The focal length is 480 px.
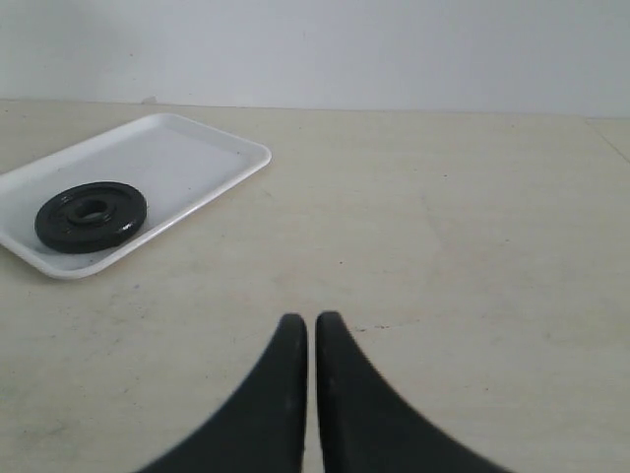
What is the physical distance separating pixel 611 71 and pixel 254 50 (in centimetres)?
46.8

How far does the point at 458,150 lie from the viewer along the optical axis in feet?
1.97

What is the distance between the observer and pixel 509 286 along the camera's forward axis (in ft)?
1.31

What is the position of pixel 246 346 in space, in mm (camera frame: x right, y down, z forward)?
(-46, 90, 335)

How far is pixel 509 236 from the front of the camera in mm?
456

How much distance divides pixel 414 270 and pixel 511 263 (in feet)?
0.28

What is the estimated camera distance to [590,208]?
1.650ft

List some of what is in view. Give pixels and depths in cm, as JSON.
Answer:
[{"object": "black plate", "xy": [90, 216], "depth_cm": 44.8}, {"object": "tray", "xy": [197, 163], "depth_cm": 54.5}]

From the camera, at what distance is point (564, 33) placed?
2.000 feet

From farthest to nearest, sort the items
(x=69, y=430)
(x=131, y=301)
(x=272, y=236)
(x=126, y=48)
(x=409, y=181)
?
(x=126, y=48) > (x=409, y=181) > (x=272, y=236) > (x=131, y=301) > (x=69, y=430)

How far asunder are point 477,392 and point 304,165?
1.039 ft

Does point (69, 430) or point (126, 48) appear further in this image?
point (126, 48)

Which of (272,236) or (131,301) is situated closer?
(131,301)

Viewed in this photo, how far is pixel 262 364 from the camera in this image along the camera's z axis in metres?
0.09

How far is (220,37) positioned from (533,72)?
41.0cm

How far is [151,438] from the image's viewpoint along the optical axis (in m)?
0.28

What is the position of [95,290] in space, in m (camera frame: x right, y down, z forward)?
(-0.166, 0.057, 0.374)

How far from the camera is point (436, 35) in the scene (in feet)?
2.02
